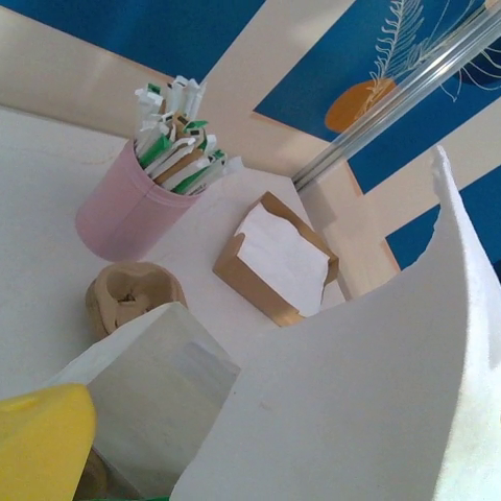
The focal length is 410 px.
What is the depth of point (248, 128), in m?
0.792
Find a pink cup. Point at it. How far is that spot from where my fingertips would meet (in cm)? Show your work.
Where the fingertips would meet: pixel (297, 402), depth ≈ 9.4 cm
Pink cup: pixel (128, 211), depth ≈ 47.1 cm
Ahead = object depth - fingertip depth = 47.1 - 9.4 = 37.7 cm
Right of the fingertips ≈ -18.8 cm
Down from the fingertips ≈ -7.9 cm
Distance = √(ahead² + right² + down²) = √(37.7² + (-18.8)² + (-7.9)²) = 42.9 cm
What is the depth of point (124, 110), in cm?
64.3
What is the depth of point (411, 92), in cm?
84.0
